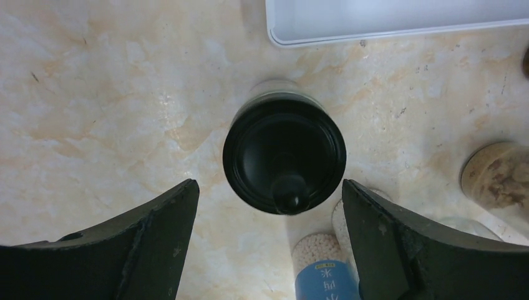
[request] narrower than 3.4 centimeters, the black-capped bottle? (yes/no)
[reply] no
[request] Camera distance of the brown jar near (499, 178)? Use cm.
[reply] The distance between the lens and the brown jar near (499, 178) is 22.4 centimeters.
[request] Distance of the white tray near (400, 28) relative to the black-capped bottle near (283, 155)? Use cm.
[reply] In the real scene, the black-capped bottle and the white tray are separated by 16.4 centimeters, point to point.
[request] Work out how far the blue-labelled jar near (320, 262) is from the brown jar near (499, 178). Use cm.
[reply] The blue-labelled jar near (320, 262) and the brown jar near (499, 178) are 16.7 centimeters apart.
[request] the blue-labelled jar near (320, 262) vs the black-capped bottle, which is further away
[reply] For the blue-labelled jar near (320, 262) versus the black-capped bottle, the deeper object is the blue-labelled jar.
